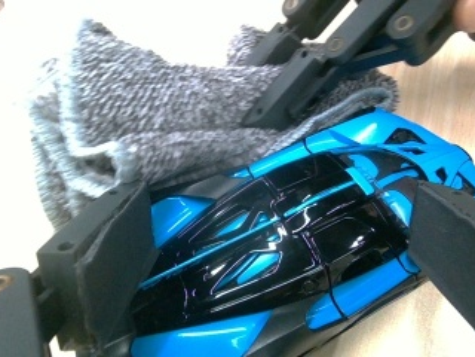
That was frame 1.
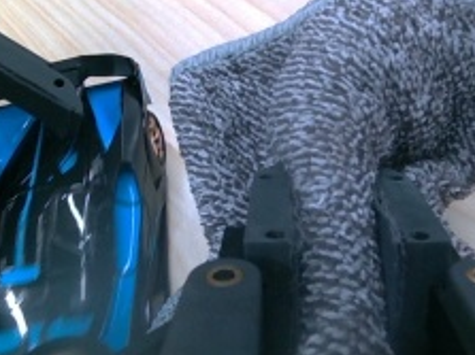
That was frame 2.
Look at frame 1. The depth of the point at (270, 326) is 84mm.
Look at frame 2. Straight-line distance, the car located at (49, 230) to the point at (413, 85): 117mm.
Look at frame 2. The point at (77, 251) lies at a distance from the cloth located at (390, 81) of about 106mm.
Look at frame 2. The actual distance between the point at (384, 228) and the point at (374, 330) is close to 17mm.
